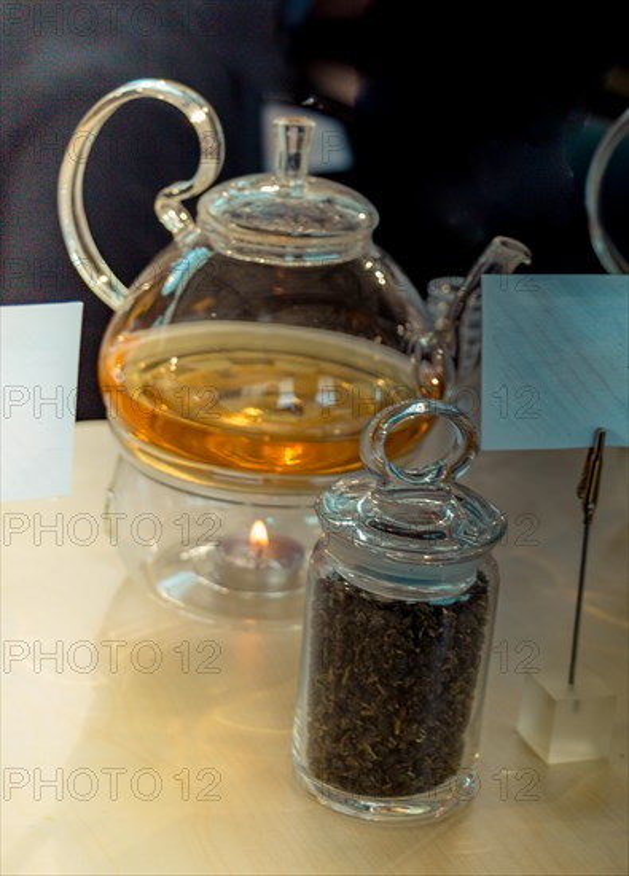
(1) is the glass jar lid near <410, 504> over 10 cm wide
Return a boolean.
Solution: False
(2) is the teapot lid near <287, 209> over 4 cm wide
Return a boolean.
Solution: True
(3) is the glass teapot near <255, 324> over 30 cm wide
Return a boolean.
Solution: False
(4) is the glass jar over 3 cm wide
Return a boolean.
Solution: True
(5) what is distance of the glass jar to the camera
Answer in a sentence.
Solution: Measured from the camera, the glass jar is 67.8 cm away.
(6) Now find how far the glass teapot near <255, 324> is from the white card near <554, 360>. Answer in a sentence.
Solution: The glass teapot near <255, 324> lies at a distance from the white card near <554, 360> of about 12.8 cm.
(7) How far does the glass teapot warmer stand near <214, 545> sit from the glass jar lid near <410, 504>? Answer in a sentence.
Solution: The 3D distance between the glass jar lid near <410, 504> and the glass teapot warmer stand near <214, 545> comes to 19.3 cm.
